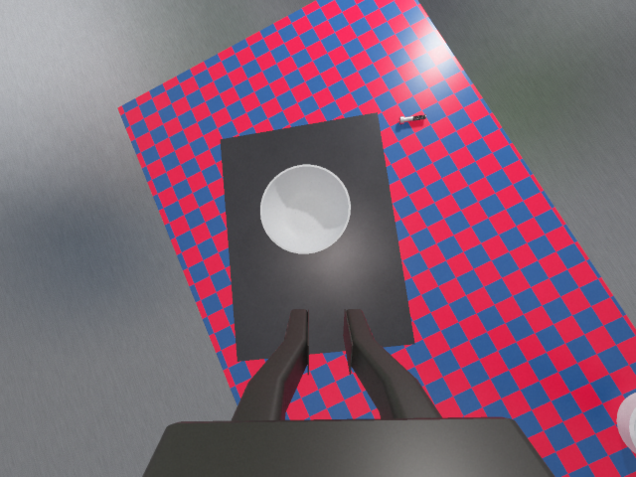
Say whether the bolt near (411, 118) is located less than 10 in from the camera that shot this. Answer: no
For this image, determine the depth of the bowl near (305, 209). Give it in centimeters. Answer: 46.5 cm, roughly.
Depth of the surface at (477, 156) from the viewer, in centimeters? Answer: Estimated at 45.0 cm.
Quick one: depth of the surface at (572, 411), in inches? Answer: Maybe 15.4 in.
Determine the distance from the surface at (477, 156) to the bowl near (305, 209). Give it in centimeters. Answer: Around 28.8 cm, point to point.
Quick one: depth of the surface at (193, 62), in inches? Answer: Close to 60.8 in.
